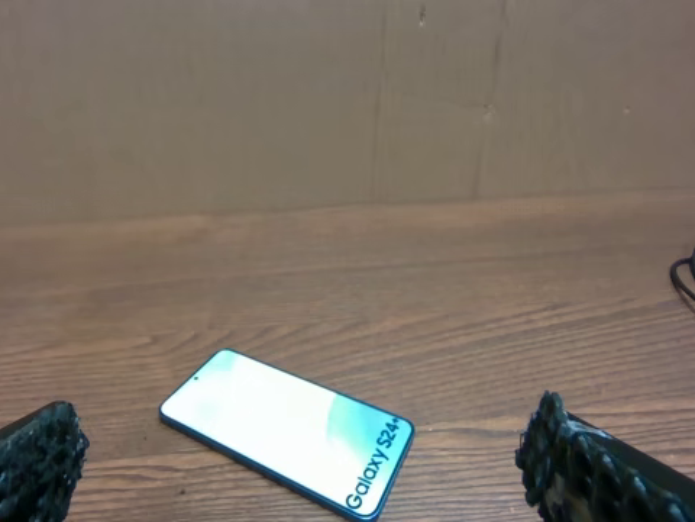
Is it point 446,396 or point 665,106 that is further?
point 665,106

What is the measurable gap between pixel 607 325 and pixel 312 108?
395 mm

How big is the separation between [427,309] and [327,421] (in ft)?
0.54

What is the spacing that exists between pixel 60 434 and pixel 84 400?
0.905ft

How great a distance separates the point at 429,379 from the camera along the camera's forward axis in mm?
353

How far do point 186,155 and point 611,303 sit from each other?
1.613 ft

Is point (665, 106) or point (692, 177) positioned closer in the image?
point (665, 106)

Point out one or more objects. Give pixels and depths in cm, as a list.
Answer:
- brown cardboard wall [310, 102]: 57.5 cm

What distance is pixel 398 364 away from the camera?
1.195 feet

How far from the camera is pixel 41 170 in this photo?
1.793 ft

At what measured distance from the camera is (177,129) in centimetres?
55.9

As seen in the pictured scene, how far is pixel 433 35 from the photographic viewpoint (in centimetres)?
56.9

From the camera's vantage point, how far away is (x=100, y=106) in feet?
1.74

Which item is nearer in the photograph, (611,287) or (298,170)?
(611,287)

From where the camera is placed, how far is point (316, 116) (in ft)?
1.92

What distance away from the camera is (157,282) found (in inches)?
18.00

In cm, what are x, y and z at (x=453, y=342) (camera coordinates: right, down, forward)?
(8.6, 6.7, 39.0)

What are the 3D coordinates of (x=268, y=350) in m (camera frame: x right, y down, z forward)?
(-0.064, 0.071, 0.373)
